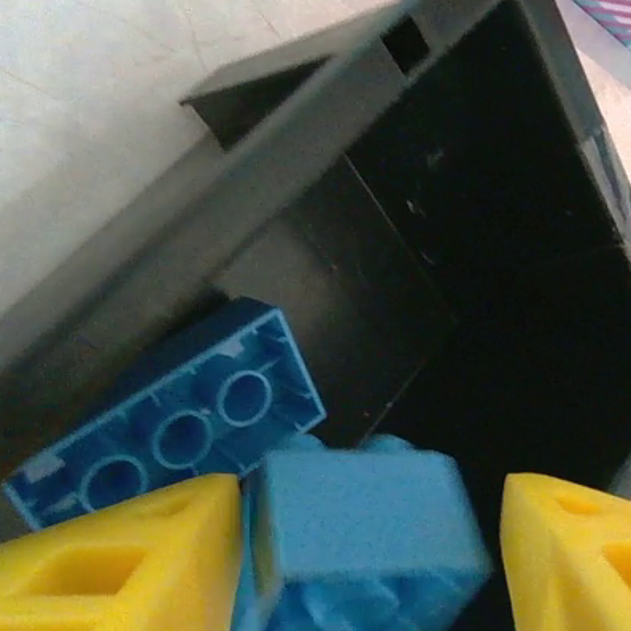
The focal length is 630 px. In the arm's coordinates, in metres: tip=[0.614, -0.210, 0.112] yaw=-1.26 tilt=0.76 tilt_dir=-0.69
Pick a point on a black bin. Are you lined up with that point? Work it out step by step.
Black bin: at (536, 253)
Spot straight below the gripper: (215, 420)
Error right in the picture ≈ 0.072 m
Error up in the picture ≈ 0.035 m
Picture right, in the arm's axes = (cos(yaw), sin(yaw)) = (cos(-1.26), sin(-1.26)) = (0.306, -0.952)
Picture up, in the arm's axes = (-sin(yaw), cos(yaw)) = (0.952, 0.306)
Move = error right × picture right + error up × picture up = 0.072 × (0.306, -0.952) + 0.035 × (0.952, 0.306) = (0.055, -0.058) m
New position = tip + move = (0.614, -0.210) + (0.055, -0.058) = (0.669, -0.268) m
Length of the move = √(0.055² + (-0.058)²) = 0.080 m
Lined up (within 0.02 m)? 0.080 ≥ 0.02, so no
